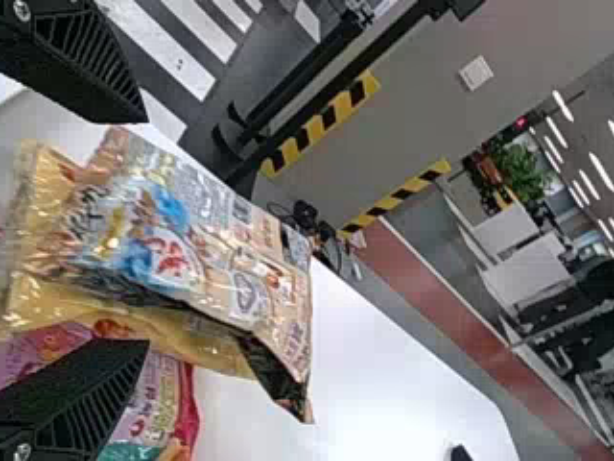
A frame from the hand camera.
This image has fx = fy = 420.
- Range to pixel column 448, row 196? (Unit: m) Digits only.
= 7.08
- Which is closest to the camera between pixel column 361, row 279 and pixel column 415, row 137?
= pixel column 415, row 137
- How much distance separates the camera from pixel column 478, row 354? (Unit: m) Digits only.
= 3.68
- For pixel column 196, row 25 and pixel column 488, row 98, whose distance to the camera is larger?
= pixel column 196, row 25
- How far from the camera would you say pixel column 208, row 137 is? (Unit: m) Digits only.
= 2.16
